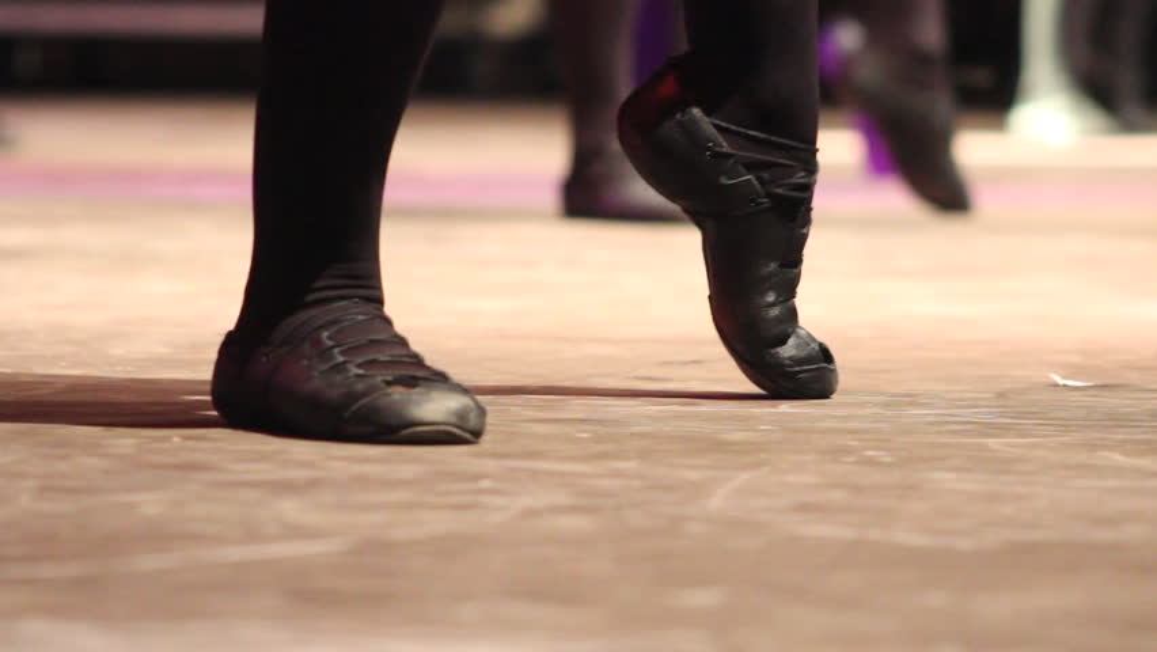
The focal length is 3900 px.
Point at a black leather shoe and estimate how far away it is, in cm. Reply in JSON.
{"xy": [739, 228], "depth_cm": 260.3}
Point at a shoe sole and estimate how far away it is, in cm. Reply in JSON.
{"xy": [386, 439], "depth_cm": 238.9}
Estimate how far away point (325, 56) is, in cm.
244.3
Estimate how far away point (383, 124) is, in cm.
246.6
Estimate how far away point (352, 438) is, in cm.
240.0
